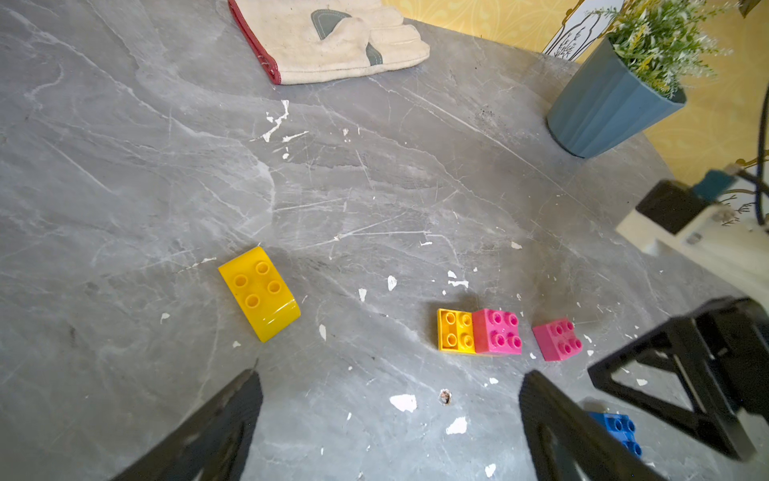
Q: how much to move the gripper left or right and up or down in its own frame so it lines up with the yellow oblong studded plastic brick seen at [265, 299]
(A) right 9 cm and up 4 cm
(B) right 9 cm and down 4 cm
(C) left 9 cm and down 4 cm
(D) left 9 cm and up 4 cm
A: (C)
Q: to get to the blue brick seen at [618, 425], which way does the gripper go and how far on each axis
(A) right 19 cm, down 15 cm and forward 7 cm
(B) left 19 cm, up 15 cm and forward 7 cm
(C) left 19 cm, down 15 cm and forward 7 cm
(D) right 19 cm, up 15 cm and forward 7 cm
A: (A)
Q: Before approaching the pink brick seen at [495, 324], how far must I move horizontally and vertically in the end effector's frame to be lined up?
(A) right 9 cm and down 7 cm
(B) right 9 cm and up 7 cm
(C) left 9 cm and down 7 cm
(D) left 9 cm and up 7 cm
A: (A)
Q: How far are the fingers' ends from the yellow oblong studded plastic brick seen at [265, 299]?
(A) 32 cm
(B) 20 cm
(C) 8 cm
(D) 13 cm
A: (D)
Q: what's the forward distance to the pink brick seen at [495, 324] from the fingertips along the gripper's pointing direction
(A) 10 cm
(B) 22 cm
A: (A)
